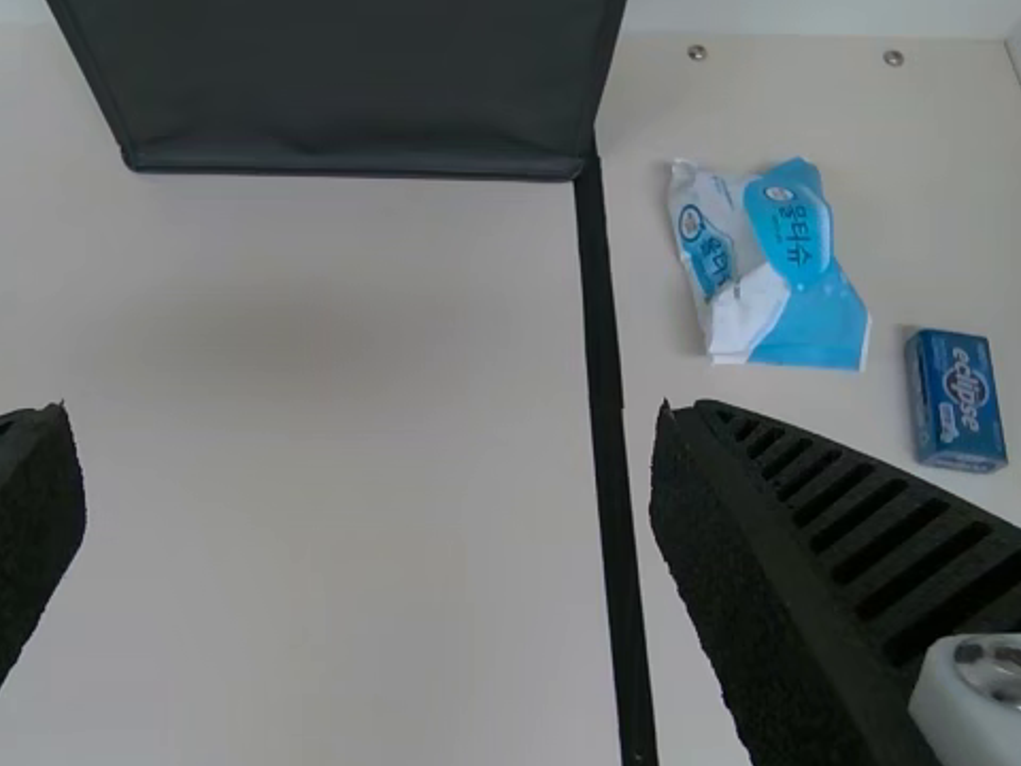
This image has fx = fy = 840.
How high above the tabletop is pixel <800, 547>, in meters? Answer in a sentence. It's 0.350 metres up.
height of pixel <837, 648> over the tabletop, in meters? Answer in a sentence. Its height is 0.358 metres.
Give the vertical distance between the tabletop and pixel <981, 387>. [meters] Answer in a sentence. Its height is 0.019 metres.
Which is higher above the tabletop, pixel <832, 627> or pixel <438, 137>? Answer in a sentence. It's pixel <832, 627>.
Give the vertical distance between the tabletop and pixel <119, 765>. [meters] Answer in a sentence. Its height is 0.000 metres.
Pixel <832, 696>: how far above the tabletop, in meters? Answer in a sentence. Its height is 0.360 metres.
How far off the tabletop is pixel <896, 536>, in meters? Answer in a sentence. Its height is 0.351 metres.
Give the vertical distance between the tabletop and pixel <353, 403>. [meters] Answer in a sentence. Its height is 0.000 metres.
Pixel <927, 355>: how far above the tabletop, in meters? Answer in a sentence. It's 0.017 metres up.
